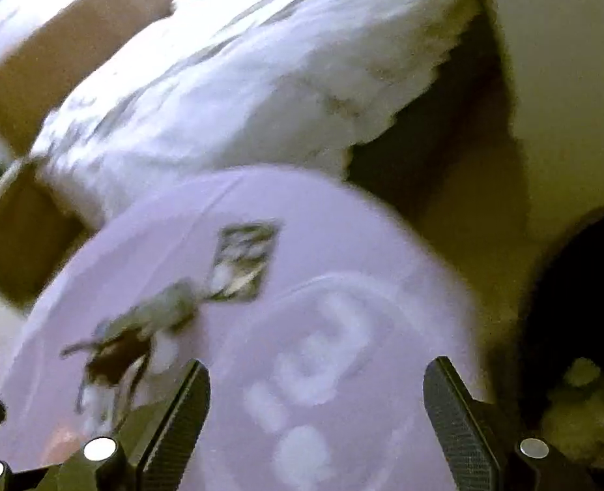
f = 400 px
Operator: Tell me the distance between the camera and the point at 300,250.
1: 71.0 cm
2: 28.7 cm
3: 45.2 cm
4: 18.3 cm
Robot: 2: 28.7 cm
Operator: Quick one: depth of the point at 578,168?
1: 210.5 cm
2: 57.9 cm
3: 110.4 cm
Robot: 2: 57.9 cm
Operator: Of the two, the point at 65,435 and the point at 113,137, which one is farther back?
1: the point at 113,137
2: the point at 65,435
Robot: 1: the point at 113,137
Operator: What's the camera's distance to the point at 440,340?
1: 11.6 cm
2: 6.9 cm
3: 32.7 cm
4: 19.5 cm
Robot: 4: 19.5 cm
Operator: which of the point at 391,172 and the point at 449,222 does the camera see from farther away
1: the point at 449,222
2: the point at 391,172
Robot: 1: the point at 449,222
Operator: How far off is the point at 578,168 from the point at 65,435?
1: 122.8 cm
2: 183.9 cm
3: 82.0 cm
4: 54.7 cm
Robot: 3: 82.0 cm
